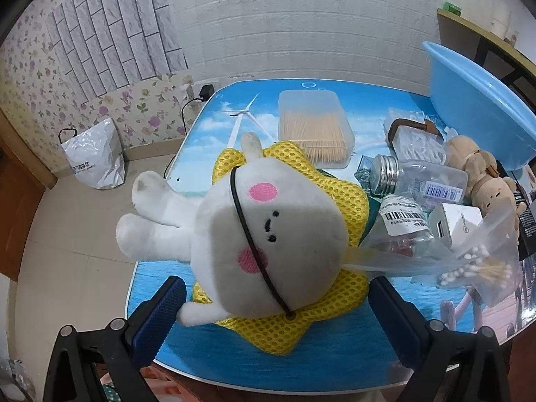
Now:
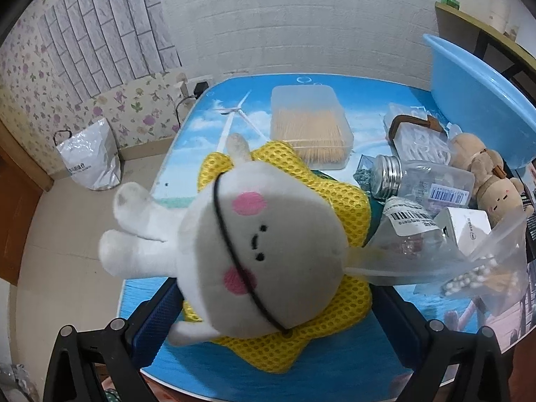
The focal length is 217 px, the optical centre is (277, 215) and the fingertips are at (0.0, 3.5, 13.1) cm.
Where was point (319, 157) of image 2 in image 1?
[323, 157]
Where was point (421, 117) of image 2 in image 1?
[419, 121]
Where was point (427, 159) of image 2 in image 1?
[423, 159]
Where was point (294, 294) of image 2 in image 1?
[298, 273]
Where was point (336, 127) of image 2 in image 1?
[338, 129]
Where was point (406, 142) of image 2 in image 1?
[404, 143]
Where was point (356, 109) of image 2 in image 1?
[358, 113]
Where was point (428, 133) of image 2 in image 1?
[425, 136]
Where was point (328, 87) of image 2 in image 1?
[331, 93]
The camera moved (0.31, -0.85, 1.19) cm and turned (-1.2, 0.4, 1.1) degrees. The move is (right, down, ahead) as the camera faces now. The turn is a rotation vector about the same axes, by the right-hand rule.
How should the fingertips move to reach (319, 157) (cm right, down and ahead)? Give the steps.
Same point in image 1: (323, 157)
Lens distortion: small
Corrected for the turn = (323, 157) rotated by (1.2, -0.4, -1.1) degrees = (321, 151)
Disparity in y = 151 − 157 = -6 px, too small to triangulate
Depth ≈ 15.6 cm
Right of the camera ≈ 3.2 cm
Down from the camera ≈ -4.4 cm
From the fingertips = (right, down, depth) − fingertips = (3.2, -4.4, 15.6) − (0.0, 3.5, 13.1) = (3.2, -7.9, 2.5) cm
Would the fingertips close on that exact spot? no
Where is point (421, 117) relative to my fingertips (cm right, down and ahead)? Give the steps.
Same point in image 1: (419, 121)
Lens distortion: too large to triangulate
Depth ≈ 15.4 cm
Right of the camera ≈ 13.6 cm
Down from the camera ≈ -9.2 cm
From the fingertips = (right, down, depth) − fingertips = (13.6, -9.2, 15.4) − (0.0, 3.5, 13.1) = (13.6, -12.7, 2.3) cm
Would the fingertips close on that exact spot? no
